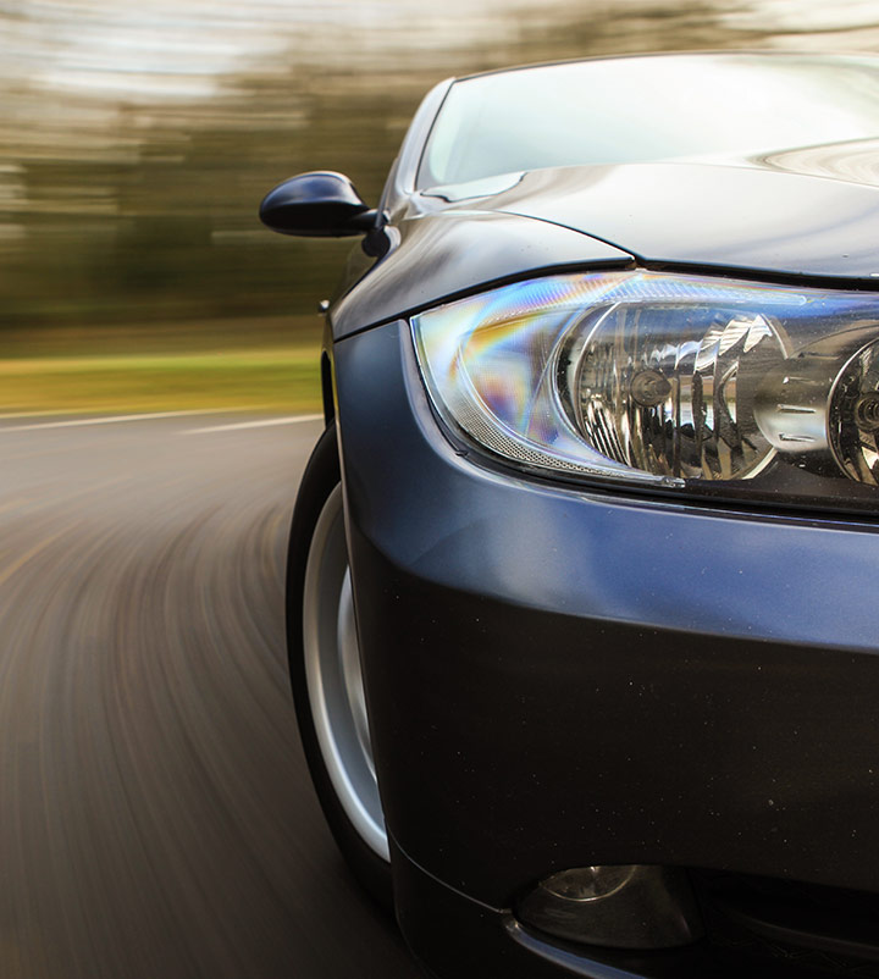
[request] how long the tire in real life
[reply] 2.1 feet.
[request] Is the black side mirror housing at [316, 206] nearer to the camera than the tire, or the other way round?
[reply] The tire.
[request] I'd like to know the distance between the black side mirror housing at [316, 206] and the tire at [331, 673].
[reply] 3.2 feet.
